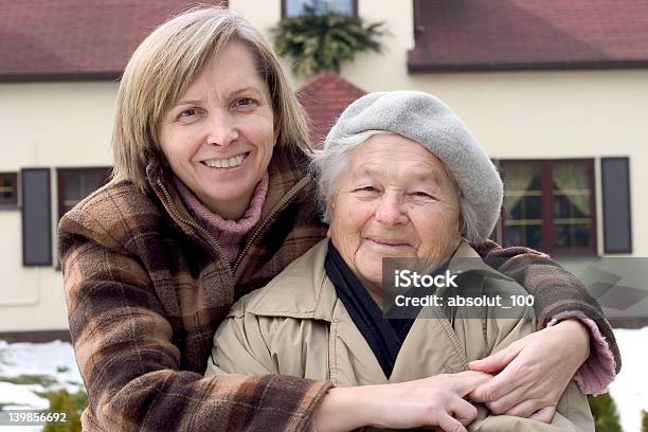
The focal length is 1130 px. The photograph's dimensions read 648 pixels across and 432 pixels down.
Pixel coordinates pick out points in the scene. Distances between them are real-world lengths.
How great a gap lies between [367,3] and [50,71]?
4330 millimetres

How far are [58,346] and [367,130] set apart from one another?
12.2 metres

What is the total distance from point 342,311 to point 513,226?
12980mm

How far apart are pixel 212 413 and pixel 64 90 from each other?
13.3 m

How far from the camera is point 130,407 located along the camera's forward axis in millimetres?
2494

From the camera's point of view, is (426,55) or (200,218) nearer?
(200,218)

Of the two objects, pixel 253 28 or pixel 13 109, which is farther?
pixel 13 109

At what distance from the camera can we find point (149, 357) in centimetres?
259

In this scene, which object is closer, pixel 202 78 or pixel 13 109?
pixel 202 78

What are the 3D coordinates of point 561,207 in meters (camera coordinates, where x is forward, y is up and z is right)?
(15.56, 0.12, 3.27)

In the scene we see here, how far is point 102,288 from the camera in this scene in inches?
106

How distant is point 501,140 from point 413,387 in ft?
43.2

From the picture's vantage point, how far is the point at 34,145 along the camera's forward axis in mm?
15352

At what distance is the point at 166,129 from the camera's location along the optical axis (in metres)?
2.89

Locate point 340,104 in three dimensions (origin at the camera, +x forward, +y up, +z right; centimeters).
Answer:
(1343, 133, 19)

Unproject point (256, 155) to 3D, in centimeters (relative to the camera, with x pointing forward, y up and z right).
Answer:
(299, 16, -18)

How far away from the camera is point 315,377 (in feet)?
8.56

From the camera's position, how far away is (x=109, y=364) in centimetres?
260

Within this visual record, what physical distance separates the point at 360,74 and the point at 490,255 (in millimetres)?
12471

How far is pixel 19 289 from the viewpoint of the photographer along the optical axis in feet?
49.6

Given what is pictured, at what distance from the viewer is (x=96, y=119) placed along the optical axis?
15258 millimetres
